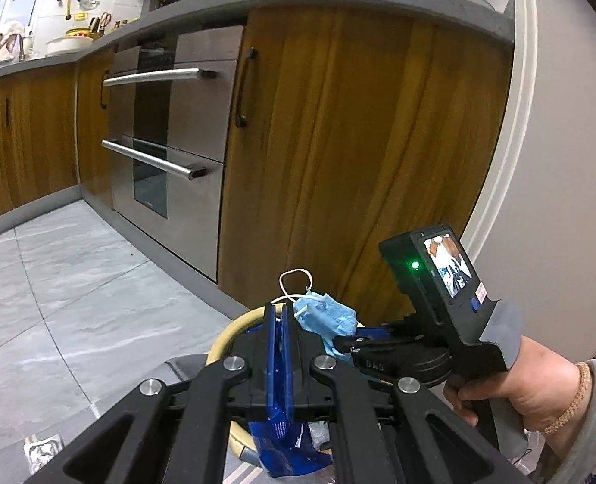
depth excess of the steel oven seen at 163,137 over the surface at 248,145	103 mm.
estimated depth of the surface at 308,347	93 mm.
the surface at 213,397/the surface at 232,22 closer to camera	The surface at 213,397.
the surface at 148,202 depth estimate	698 mm.
